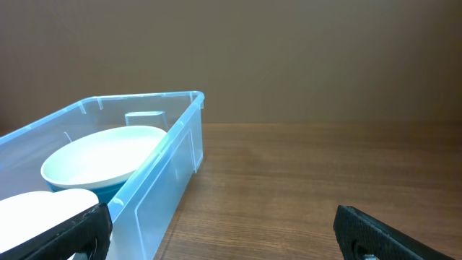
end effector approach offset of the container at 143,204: 11 centimetres.
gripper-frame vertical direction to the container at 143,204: Down.
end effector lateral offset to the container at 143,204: Left: 9 centimetres.
